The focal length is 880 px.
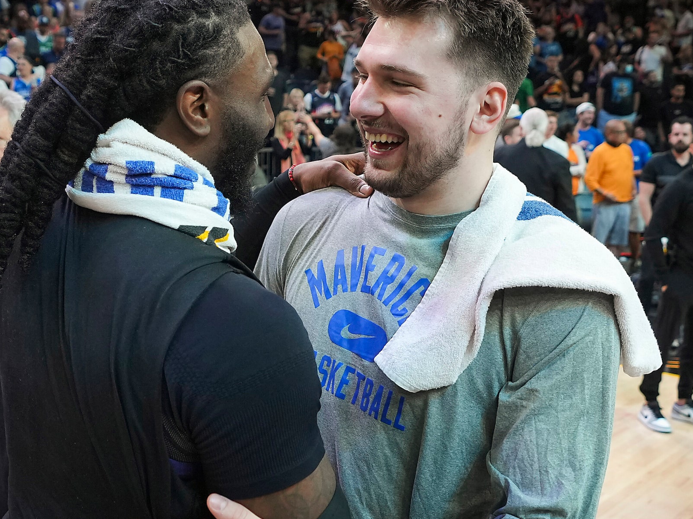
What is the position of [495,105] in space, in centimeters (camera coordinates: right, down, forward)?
(24, -25, 144)

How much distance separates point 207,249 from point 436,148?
0.47 m

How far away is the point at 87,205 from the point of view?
111cm

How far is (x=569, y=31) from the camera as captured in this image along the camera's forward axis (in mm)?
15063

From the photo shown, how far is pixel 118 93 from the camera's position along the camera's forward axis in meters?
1.13

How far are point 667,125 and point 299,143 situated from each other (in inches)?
227

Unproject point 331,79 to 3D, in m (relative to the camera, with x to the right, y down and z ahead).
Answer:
(-0.23, -2.68, 13.03)

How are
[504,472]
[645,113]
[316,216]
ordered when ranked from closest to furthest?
[504,472], [316,216], [645,113]

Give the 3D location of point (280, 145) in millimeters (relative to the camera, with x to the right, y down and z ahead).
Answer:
(-657, -1138, 8699)

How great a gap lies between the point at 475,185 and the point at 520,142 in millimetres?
4940

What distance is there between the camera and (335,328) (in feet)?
4.87

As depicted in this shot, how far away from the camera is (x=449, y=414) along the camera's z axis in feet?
4.40

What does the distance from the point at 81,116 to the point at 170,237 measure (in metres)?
0.21

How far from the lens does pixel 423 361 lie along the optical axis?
1.30 meters

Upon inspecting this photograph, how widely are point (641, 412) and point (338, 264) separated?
181 inches

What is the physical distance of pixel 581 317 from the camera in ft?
4.16

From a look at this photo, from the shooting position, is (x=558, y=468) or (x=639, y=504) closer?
(x=558, y=468)

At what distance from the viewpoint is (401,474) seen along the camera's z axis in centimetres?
140

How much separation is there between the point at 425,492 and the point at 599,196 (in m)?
7.64

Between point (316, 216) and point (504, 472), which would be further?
point (316, 216)

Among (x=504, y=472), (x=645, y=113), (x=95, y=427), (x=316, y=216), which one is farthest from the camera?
(x=645, y=113)

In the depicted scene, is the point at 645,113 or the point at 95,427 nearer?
the point at 95,427

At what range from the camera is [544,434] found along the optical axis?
1238 mm
